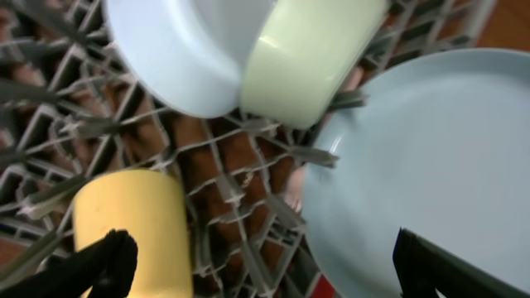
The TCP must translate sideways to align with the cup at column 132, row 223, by 8 cm left.
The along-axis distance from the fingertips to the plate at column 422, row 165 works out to 10 cm.
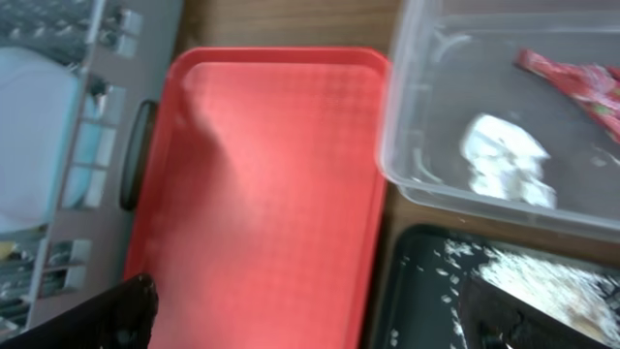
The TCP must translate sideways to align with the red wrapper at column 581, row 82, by 23 cm right.
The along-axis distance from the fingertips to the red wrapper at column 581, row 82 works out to 20 cm.
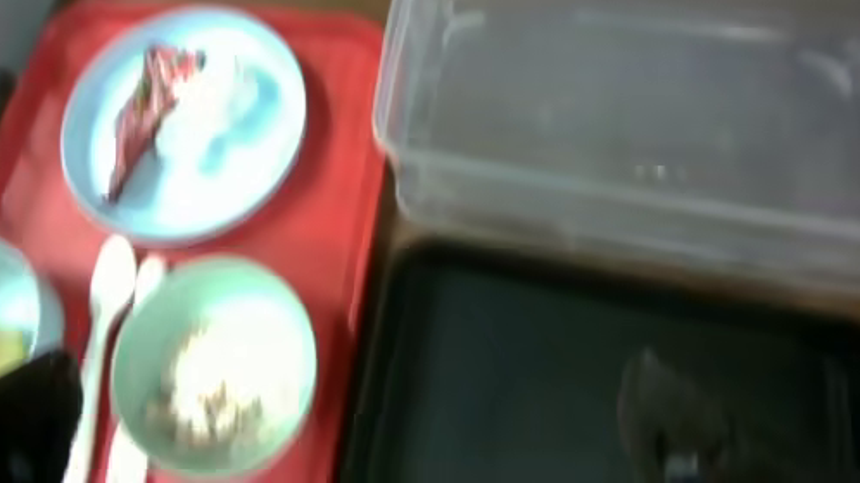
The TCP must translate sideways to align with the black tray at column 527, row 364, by 10 cm right.
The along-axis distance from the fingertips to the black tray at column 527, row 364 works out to 18 cm.
